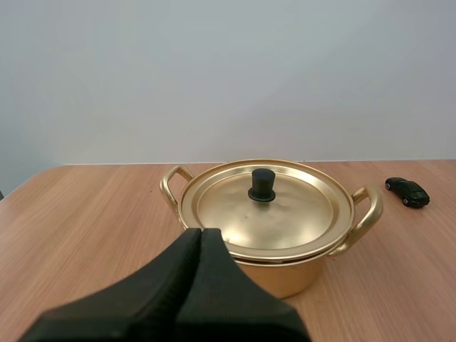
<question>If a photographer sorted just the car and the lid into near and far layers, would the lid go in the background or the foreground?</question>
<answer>the foreground</answer>
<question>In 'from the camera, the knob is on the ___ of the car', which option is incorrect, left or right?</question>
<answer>right</answer>
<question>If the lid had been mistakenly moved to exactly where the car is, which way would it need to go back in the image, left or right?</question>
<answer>left</answer>
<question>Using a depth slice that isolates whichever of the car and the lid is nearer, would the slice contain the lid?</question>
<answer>yes</answer>
